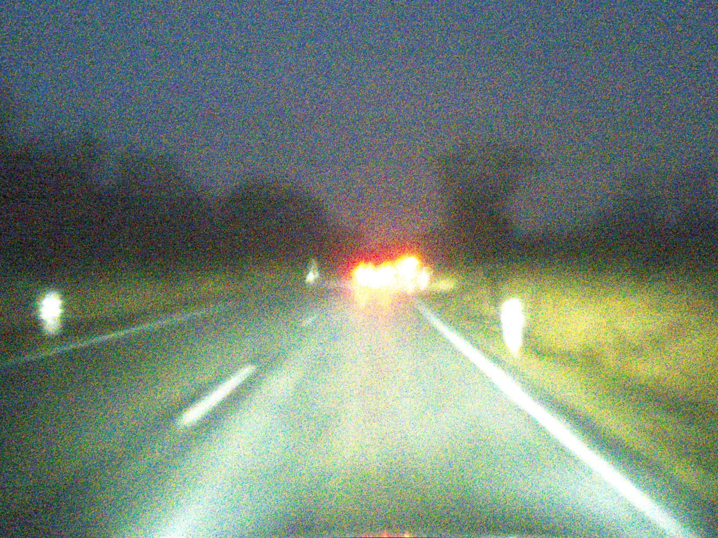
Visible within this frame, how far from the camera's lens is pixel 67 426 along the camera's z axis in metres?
6.88

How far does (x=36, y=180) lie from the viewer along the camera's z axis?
86.8ft

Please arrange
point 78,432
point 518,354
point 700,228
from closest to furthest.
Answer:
point 78,432, point 518,354, point 700,228

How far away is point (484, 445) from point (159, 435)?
289 centimetres

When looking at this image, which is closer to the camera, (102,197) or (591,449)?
(591,449)

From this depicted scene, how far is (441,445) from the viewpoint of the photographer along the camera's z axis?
20.2ft

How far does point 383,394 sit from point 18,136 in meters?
26.2

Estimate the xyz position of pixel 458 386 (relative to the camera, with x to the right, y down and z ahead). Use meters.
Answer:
(1.28, 1.44, 9.26)

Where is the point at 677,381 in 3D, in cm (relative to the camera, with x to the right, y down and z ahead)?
(470, 159, 1054)

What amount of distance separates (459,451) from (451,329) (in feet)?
39.3

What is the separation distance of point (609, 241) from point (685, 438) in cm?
2099

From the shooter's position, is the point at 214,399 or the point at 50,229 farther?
the point at 50,229

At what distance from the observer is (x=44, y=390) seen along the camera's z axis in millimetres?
8876

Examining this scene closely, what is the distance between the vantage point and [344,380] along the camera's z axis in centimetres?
977

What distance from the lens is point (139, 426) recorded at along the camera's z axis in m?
6.93

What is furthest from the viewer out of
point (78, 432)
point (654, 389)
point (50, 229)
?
point (50, 229)

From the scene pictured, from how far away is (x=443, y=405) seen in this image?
8.02 metres

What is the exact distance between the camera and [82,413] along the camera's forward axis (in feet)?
25.2

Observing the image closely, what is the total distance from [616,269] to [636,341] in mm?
7624

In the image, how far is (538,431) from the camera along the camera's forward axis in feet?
22.6

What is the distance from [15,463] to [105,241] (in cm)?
2551

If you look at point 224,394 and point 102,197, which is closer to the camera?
point 224,394

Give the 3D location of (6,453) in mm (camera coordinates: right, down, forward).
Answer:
(-2819, 1407, 5911)
